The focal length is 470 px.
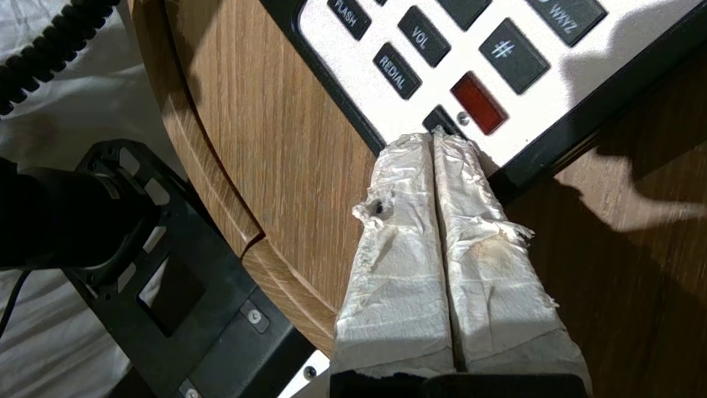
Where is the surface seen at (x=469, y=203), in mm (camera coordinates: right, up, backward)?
(24, -1, -96)

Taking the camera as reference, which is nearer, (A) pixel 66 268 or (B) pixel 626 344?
(B) pixel 626 344

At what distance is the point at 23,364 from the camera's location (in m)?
0.749

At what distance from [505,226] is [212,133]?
0.176 metres

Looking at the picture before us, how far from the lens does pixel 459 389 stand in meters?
0.064

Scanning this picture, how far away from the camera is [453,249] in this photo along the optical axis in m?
0.086

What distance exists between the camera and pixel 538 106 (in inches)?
4.09

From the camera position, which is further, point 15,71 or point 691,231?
point 15,71

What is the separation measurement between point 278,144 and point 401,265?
136 mm

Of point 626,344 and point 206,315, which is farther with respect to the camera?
point 206,315

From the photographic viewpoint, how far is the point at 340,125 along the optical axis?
0.607ft

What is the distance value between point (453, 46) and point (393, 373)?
0.262ft

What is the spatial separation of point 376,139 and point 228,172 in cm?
11.0

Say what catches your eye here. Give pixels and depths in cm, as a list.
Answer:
- red key (479, 103): 11.3 cm
- small black key (439, 121): 12.2 cm

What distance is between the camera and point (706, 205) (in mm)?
120

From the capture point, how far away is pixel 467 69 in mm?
114

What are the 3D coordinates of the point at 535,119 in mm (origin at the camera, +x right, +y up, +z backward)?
(42, 19, -105)

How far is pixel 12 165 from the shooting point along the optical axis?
376 mm
